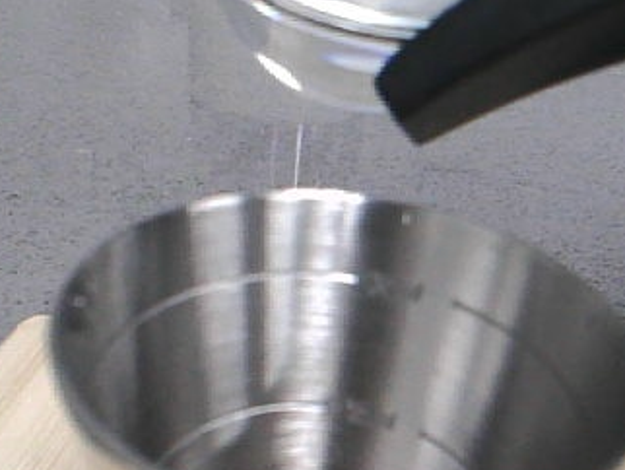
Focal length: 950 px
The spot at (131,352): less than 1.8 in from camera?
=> No.
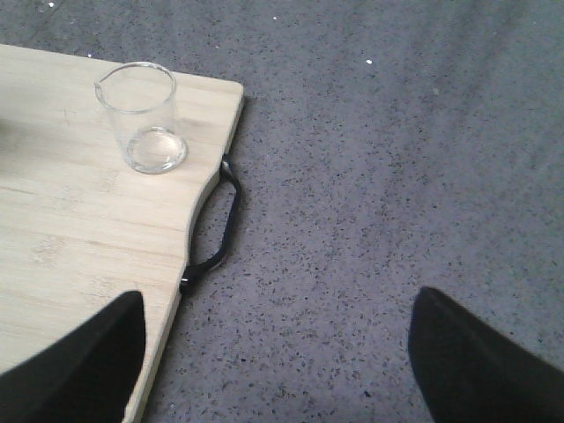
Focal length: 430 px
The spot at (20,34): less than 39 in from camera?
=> Yes.
